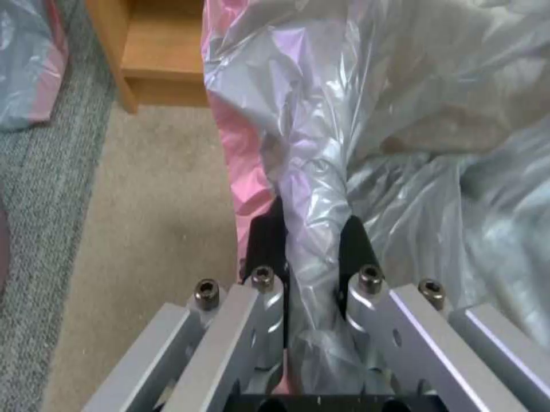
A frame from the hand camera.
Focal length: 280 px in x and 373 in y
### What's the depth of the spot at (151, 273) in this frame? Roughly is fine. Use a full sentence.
Looking through the camera, the spot at (151, 273) is about 15 inches away.

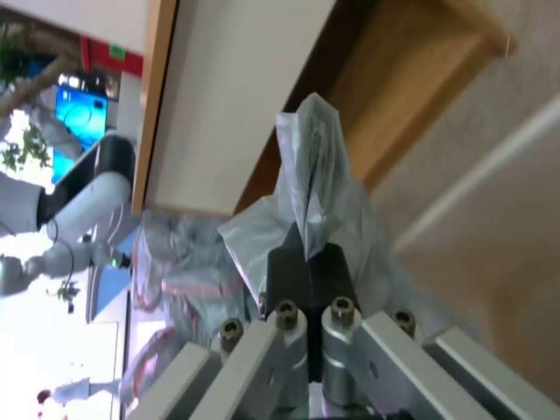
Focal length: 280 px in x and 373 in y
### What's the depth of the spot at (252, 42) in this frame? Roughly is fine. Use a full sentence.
Looking through the camera, the spot at (252, 42) is about 13 inches away.

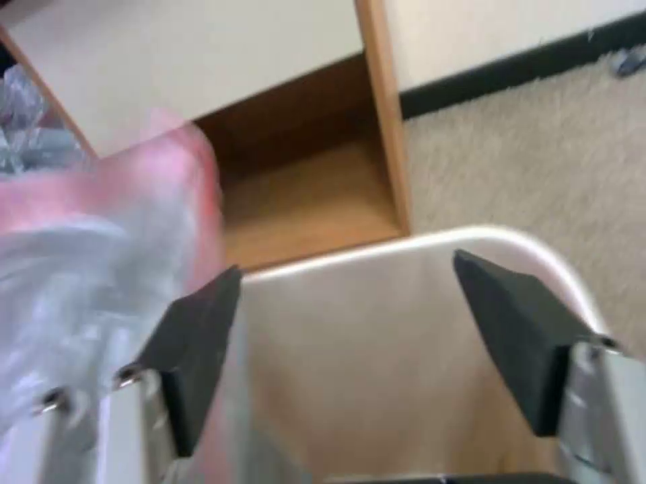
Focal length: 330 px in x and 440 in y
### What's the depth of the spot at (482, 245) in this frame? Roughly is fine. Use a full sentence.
Looking through the camera, the spot at (482, 245) is about 8 inches away.

